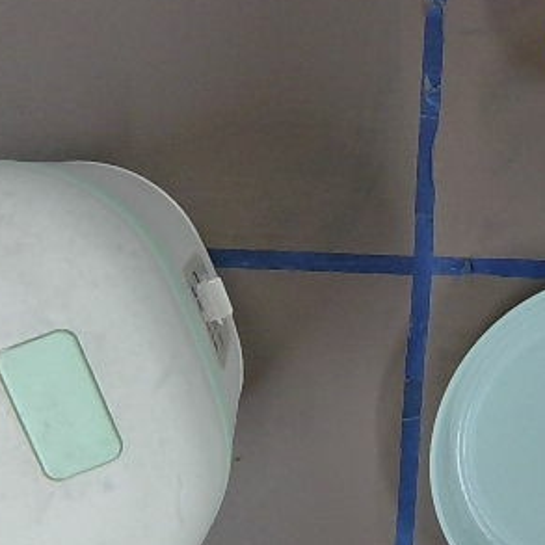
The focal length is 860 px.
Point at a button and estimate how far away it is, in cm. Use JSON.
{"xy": [58, 404], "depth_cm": 26.6}
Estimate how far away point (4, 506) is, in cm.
27.0
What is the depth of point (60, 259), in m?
0.26
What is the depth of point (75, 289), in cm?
26.4
